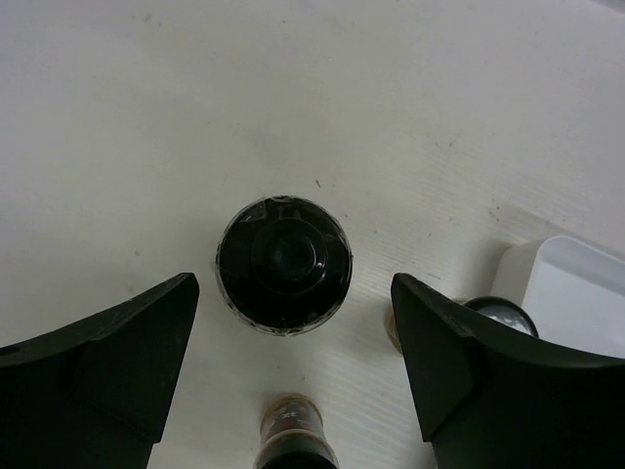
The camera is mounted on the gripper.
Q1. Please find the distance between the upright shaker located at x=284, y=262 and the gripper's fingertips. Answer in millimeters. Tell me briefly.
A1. approx 13 mm

